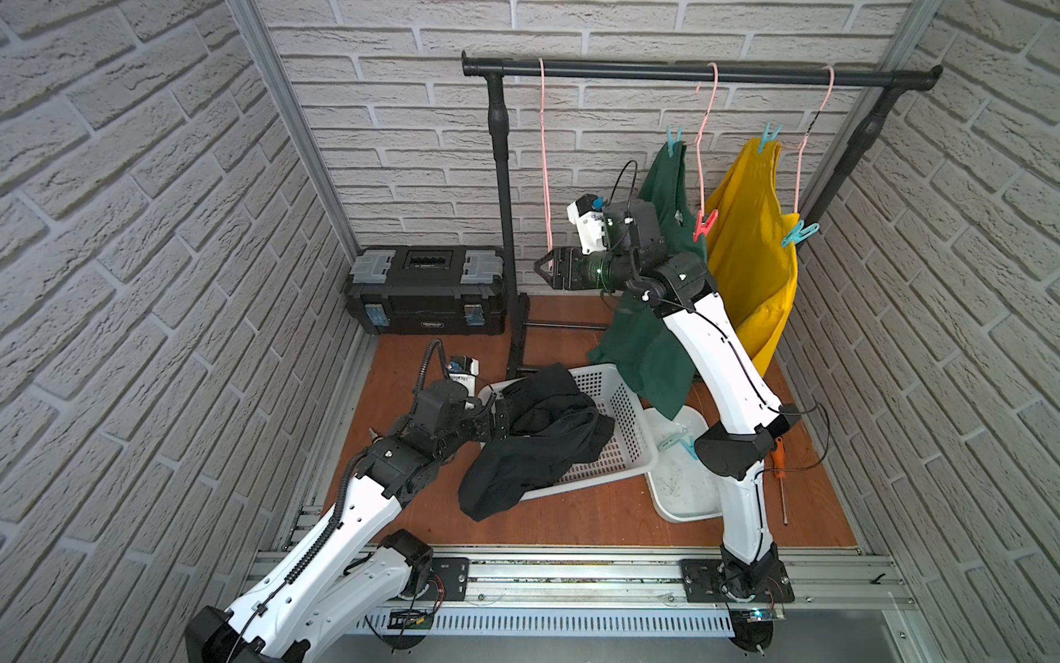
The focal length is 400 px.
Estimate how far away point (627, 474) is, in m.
0.793
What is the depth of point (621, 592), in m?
0.750
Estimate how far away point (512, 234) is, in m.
0.802
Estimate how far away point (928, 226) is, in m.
0.701
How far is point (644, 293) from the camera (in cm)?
51.3
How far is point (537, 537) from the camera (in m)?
0.807
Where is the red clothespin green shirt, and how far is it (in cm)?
(704, 228), 57.0 cm
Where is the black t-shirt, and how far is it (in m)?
(552, 426), 0.777 m
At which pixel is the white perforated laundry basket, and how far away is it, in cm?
(628, 448), 90.3 cm
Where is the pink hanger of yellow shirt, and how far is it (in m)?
(800, 149), 0.613 m
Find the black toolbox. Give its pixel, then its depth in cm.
(397, 290), 100.6 cm
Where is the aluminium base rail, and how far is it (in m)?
(567, 578), 0.770 m
